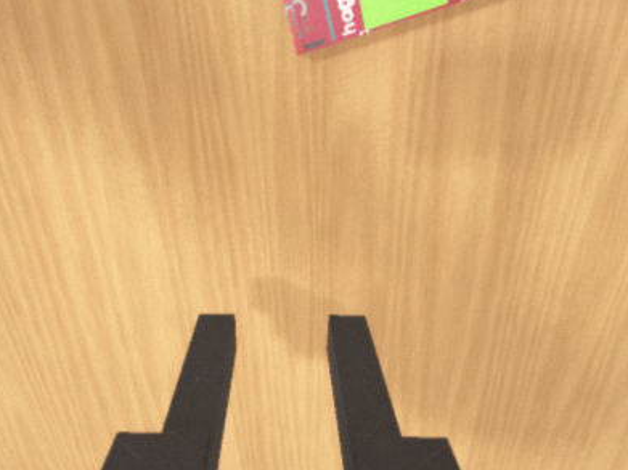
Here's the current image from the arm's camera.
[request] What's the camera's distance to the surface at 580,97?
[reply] 18.6 cm.
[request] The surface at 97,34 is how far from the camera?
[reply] 16.6 cm.
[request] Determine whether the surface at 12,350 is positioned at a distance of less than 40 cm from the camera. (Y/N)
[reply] Y.
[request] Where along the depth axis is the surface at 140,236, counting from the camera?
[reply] 20.1 cm.
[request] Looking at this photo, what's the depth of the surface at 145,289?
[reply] 21.3 cm.
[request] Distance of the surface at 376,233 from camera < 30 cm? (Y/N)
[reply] Y.
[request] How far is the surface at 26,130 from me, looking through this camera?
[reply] 17.8 cm.
